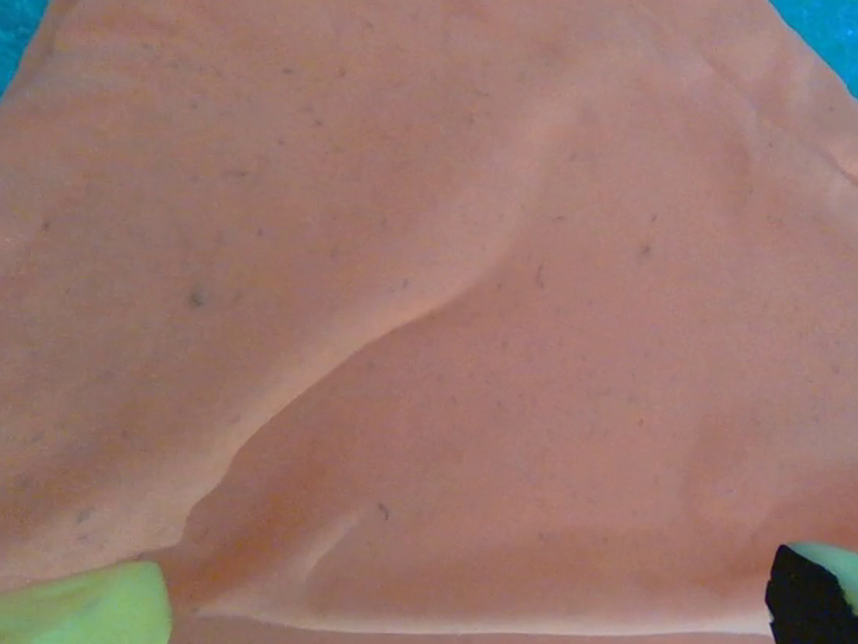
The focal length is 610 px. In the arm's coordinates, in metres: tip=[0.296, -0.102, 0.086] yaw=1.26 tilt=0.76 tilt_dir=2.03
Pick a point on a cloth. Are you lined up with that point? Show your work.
Cloth: pixel (442, 315)
Going straight down, the gripper lands at: (303, 499)
Gap right in the image ≈ 0.041 m
Gap up in the image ≈ 0.050 m
Image right, in the arm's axes = (cos(yaw), sin(yaw)) = (cos(1.26), sin(1.26)) = (0.306, 0.952)
Image up, in the arm's axes = (-sin(yaw), cos(yaw)) = (-0.952, 0.306)
Move = gap right × image right + gap up × image up = 0.041 × (0.306, 0.952) + 0.050 × (-0.952, 0.306) = (-0.035, 0.054) m
Goal = tip + move = (0.296, -0.102) + (-0.035, 0.054) = (0.261, -0.048) m
Length of the move = √((-0.035)² + 0.054²) = 0.064 m
Lined up (within 0.02 m)? 0.064 ≥ 0.02, so no
